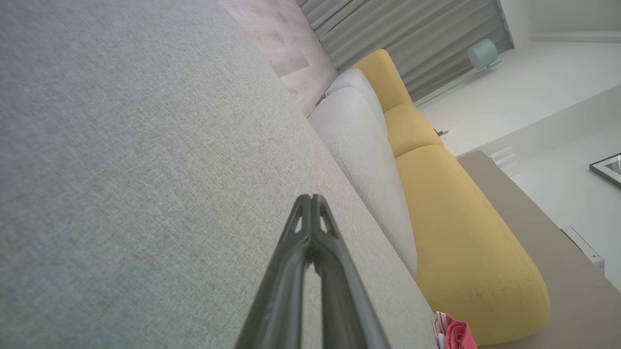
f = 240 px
Operator: How much distance separates the camera from the garment near [458, 336]? Use a full sentence.
Robot: The camera is separated from the garment near [458, 336] by 43.6 centimetres.
Operator: What's the camera's distance to the surface at [360, 192]? Use a full sentence.
Robot: The z-distance from the camera to the surface at [360, 192] is 63.7 centimetres.
Operator: Is it the surface at [139, 12] or the surface at [557, 184] that's farther from the camera? Use a full sentence.
Robot: Between the surface at [139, 12] and the surface at [557, 184], the one lying at greater depth is the surface at [557, 184].
Operator: Could you estimate how far the surface at [554, 275] is from the camera? Use a full sentence.
Robot: Relative to the camera, the surface at [554, 275] sits at a depth of 84.1 centimetres.
Operator: Pick the nearer of the surface at [99, 324] and the surface at [423, 86]. Use a full sentence.
Robot: Of the two, the surface at [99, 324] and the surface at [423, 86], the one nearest the camera is the surface at [99, 324].
